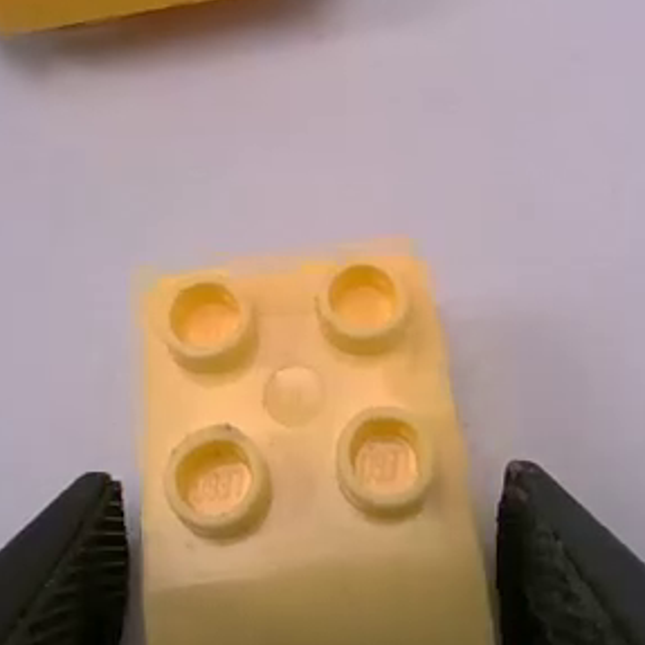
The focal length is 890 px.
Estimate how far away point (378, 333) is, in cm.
8.7
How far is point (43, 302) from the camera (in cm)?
11.7
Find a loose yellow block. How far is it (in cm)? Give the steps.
Pixel: (302, 547)
Edges: (141, 517), (468, 482)
Size in pixels = √((468 - 141)² + (517 - 482)²) = 329 px
True size ≈ 3.1 cm
Depth = focal length × true size / size in pixels = 890 × 3.1 / 329 = 8.4 cm
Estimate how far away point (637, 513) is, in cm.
10.0
